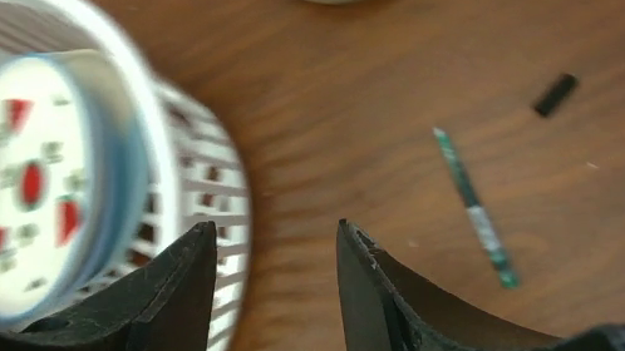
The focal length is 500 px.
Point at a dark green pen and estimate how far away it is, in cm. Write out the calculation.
Pixel: (478, 217)
Opposite edges: (435, 128), (512, 286)
Apparent size = sqrt((512 - 435)^2 + (286 - 128)^2) = 176 px
Physical size ≈ 12.1 cm
Distance from the camera = focal length * physical size / apparent size = 500 * 12.1 / 176 = 34.4 cm
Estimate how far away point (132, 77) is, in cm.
26.4
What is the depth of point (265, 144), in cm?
40.8
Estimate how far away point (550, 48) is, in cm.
34.0
